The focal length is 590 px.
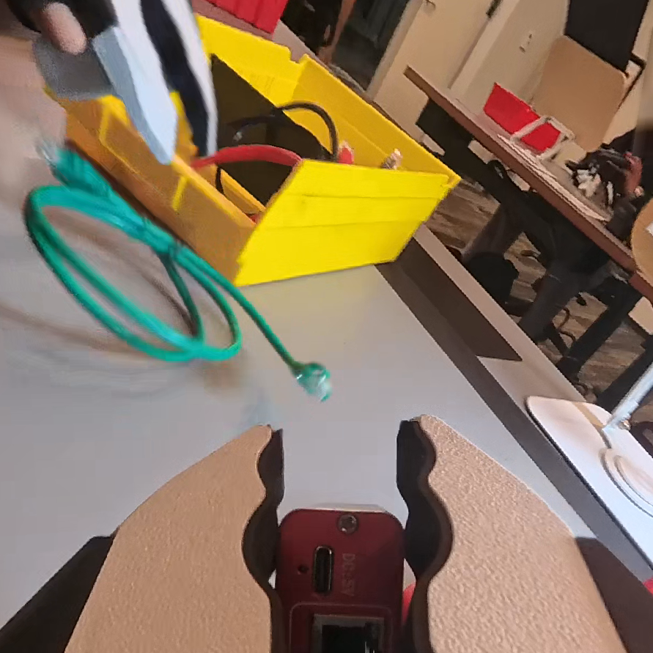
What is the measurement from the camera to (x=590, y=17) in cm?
205.1

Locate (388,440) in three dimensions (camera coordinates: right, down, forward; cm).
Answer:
(4.1, 7.9, 38.2)

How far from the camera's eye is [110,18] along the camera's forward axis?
294mm

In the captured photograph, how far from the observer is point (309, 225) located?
460mm

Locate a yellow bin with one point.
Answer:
[330, 217]

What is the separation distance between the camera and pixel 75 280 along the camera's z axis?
334 mm

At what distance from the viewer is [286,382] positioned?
0.381 meters

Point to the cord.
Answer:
[132, 286]

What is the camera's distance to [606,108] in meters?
2.060

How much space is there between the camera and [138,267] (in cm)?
40.7

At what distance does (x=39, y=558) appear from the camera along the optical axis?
20.6cm
